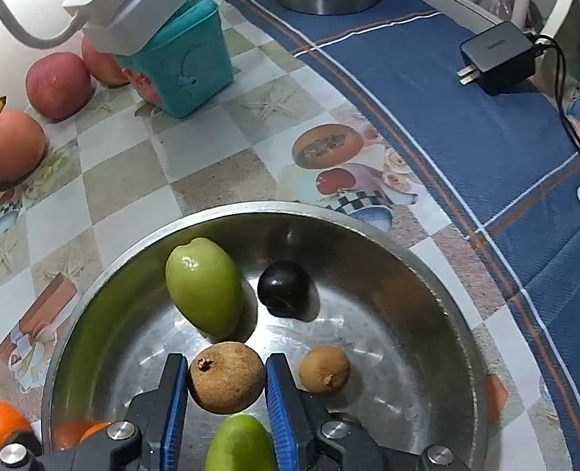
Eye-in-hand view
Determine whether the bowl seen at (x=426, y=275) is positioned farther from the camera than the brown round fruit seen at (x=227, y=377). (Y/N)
Y.
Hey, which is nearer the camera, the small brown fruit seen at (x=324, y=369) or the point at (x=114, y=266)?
small brown fruit seen at (x=324, y=369)
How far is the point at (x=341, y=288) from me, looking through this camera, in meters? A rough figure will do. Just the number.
0.20
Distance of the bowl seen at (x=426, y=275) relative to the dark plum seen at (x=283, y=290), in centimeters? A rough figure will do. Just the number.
7
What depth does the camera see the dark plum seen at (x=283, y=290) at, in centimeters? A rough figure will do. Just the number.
18
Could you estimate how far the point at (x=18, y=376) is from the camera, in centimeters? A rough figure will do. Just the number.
19
